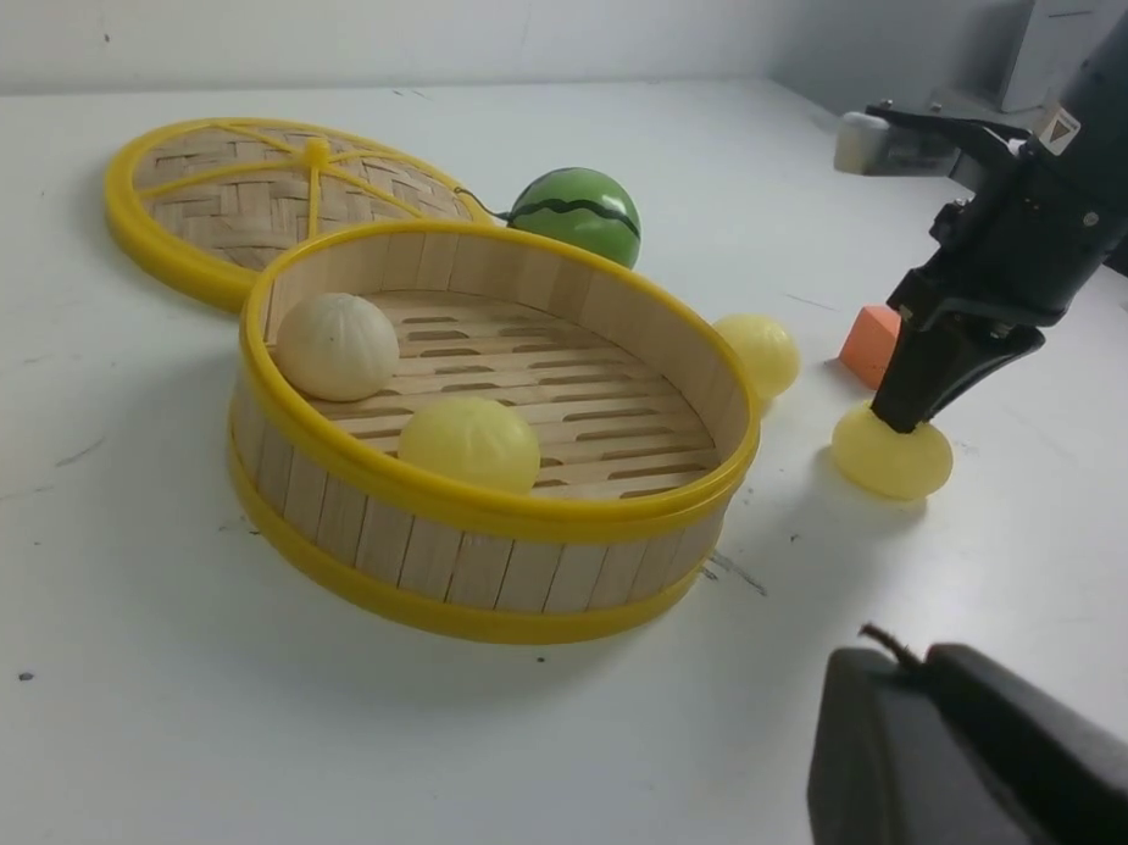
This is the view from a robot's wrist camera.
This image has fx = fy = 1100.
### For my depth test, please say which of the steamer basket seen at [540, 331] and the orange cube is the farther object.
the orange cube

### How distant is the woven lid seen at [226, 187] from the orange cube seen at [871, 339]?
about 36.3 cm

### Estimate the steamer basket seen at [540, 331]'s real width, not how big it looks in the image.
about 19.1 cm

### Report the depth value at the woven lid.
about 57.8 cm

